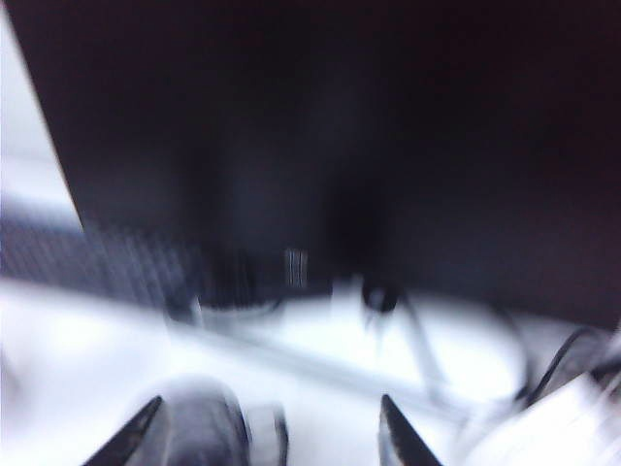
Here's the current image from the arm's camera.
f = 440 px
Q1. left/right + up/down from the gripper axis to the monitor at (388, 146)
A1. right 56 mm; down 32 mm

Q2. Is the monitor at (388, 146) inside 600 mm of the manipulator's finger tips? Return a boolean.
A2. true

